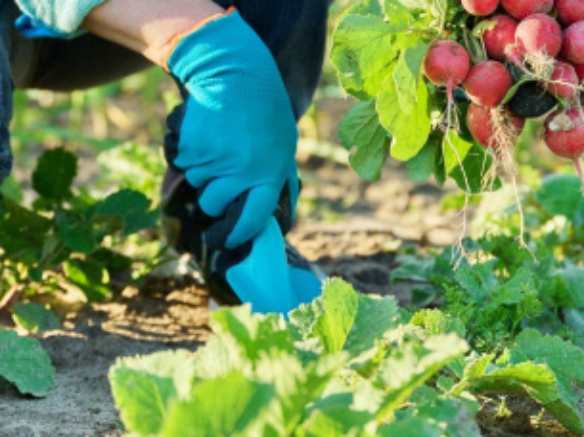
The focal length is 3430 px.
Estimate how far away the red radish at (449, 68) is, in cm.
237.0
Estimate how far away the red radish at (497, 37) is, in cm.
236.7
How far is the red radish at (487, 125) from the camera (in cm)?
238.8
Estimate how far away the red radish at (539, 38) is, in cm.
234.3
